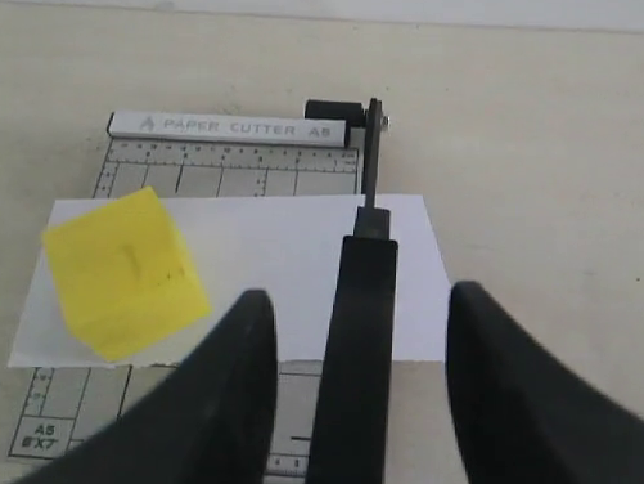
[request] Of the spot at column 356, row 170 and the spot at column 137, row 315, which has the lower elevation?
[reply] The one that's lower is the spot at column 356, row 170.
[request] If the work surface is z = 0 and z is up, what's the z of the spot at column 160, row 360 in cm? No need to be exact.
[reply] Measured up from the work surface, the spot at column 160, row 360 is at 4 cm.
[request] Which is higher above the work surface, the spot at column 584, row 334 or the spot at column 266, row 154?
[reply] Of the spot at column 584, row 334 and the spot at column 266, row 154, the spot at column 266, row 154 is higher.
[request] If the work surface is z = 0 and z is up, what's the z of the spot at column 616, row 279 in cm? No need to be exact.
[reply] Measured up from the work surface, the spot at column 616, row 279 is at 0 cm.
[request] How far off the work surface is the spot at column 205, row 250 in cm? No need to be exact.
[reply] Relative to the work surface, the height of the spot at column 205, row 250 is 4 cm.
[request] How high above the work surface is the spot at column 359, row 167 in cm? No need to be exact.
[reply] The spot at column 359, row 167 is 4 cm above the work surface.
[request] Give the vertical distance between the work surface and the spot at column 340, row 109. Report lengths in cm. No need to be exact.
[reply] The spot at column 340, row 109 is 4 cm above the work surface.
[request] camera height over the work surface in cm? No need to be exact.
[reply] The lens's height over the work surface is 39 cm.
